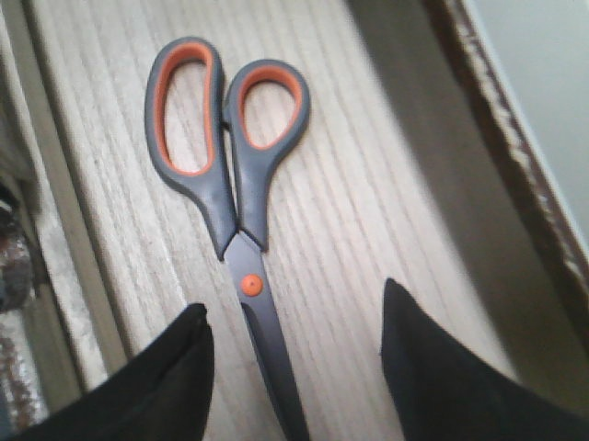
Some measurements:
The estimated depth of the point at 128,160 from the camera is 20.7 cm.
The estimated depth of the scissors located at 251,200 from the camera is 20.2 cm.
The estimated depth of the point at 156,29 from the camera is 22.5 cm.
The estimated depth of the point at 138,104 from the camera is 21.4 cm.
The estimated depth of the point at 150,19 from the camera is 22.6 cm.
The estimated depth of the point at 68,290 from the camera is 14.9 cm.
